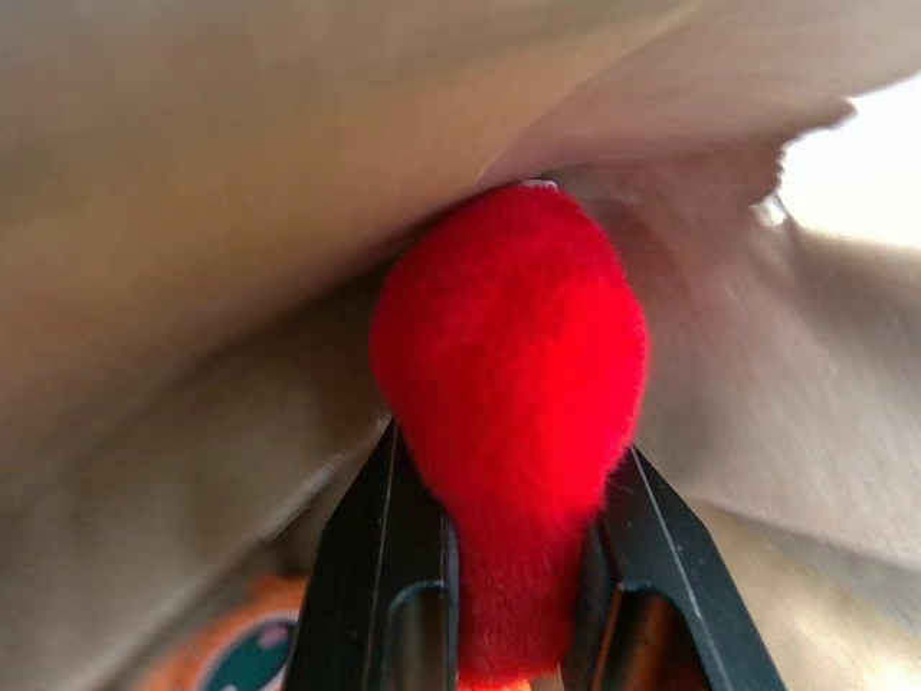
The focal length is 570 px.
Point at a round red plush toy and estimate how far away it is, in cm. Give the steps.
Pixel: (507, 347)
Edge pixels: (468, 203), (575, 576)
Span in pixels = √((575 − 468)² + (576 − 203)²) = 388 px
Actual span ≈ 4.6 cm
Distance = focal length × actual span / span in pixels = 570 × 4.6 / 388 = 6.8 cm
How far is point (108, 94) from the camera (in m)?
0.05
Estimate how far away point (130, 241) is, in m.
0.07
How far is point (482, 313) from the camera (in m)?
0.06
